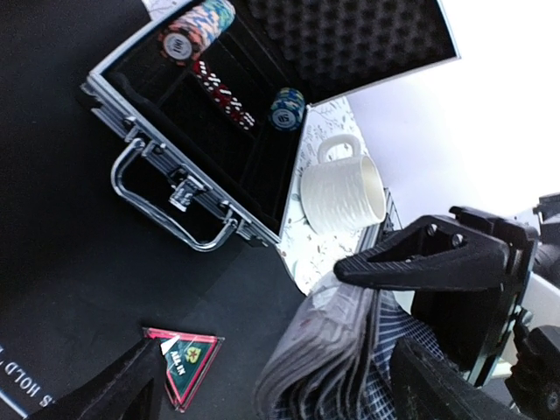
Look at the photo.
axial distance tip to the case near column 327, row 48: 30.1 cm
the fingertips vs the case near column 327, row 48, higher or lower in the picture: Lower
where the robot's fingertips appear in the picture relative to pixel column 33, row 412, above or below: Above
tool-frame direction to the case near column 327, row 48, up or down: Up
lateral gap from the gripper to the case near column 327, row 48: Right 5.7 cm
